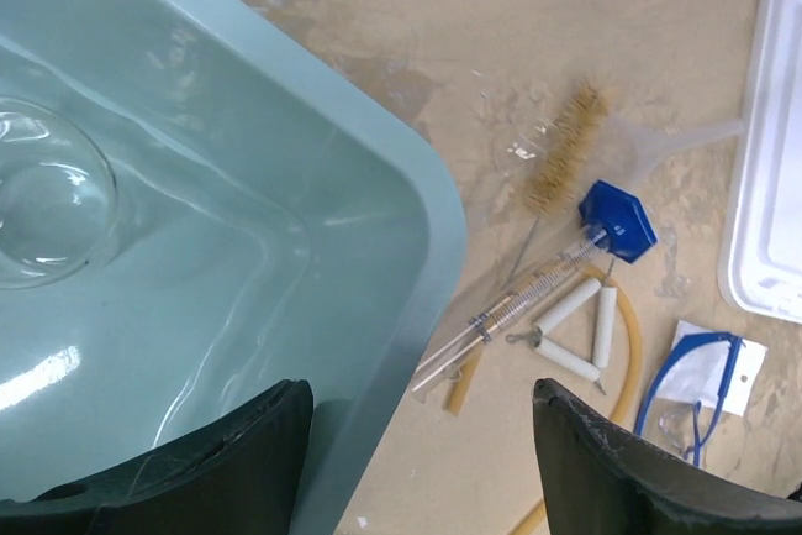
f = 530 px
**If the gripper must move toward the amber rubber tubing near (518, 534), should it shift right or left in this view?**
right

**Which side of the teal bin near (275, 277) would you tap to send it away from the middle of the picture, left or right?**
right

